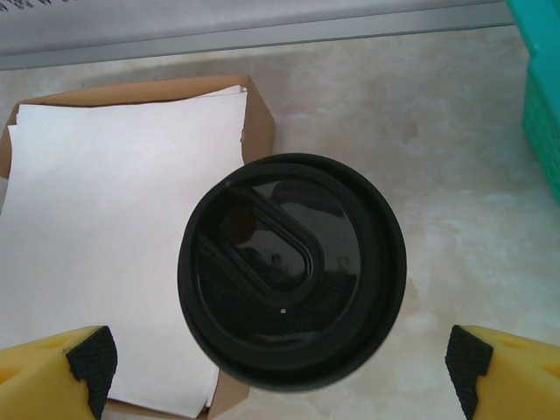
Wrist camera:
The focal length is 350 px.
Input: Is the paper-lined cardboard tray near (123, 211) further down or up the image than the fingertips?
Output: up
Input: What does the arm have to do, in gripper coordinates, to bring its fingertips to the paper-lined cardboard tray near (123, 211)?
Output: left 10.8 cm, then down 2.9 cm, then forward 14.7 cm
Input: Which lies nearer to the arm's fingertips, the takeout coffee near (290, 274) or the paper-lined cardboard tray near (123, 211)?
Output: the takeout coffee
